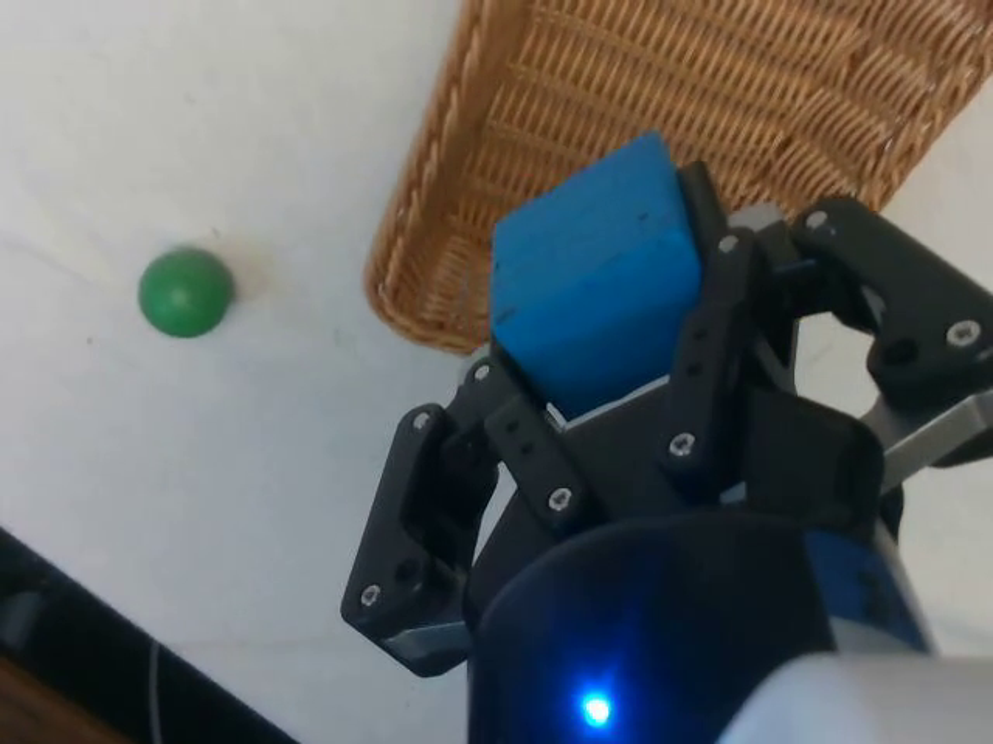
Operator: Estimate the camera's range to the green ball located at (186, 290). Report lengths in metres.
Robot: 0.463 m
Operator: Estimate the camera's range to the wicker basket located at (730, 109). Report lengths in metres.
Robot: 0.413 m
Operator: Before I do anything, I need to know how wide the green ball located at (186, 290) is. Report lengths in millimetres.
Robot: 47 mm
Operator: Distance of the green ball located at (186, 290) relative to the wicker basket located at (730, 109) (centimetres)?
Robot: 26.8 cm
